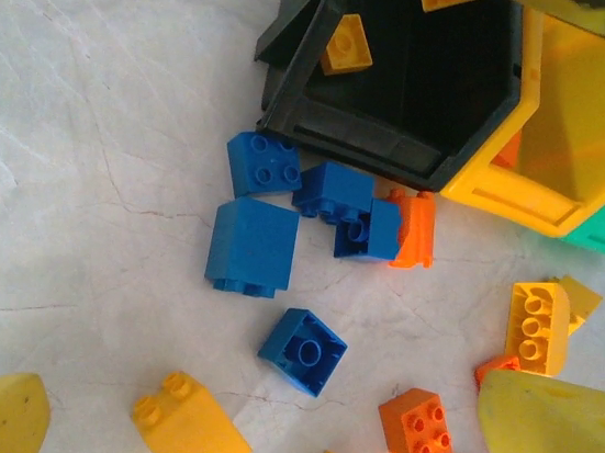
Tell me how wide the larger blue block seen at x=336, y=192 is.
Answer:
3.7 centimeters.
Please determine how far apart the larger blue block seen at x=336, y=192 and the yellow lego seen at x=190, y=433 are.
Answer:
13.2 centimeters.
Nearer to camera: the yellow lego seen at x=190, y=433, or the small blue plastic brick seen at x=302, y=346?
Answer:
The yellow lego.
